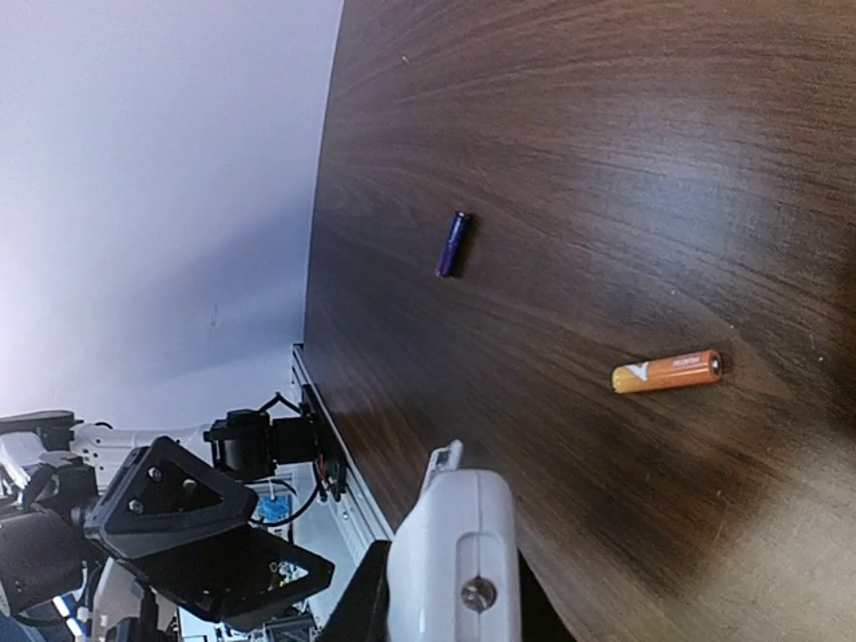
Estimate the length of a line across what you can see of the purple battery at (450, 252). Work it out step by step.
Physical span ≈ 4.3 cm
Endpoints: (442, 278), (464, 213)
Span in pixels = √((464 − 442)² + (278 − 213)²) = 69 px
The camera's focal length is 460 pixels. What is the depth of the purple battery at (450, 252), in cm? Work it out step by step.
Depth = focal length × physical span ÷ span in pixels = 460 × 4.3 ÷ 69 = 28.7 cm
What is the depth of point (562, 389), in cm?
20.0
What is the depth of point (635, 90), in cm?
15.3
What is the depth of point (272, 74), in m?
0.584
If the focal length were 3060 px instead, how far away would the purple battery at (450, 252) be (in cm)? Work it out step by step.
Depth = focal length × physical span ÷ span in pixels = 3060 × 4.3 ÷ 69 = 190.7 cm
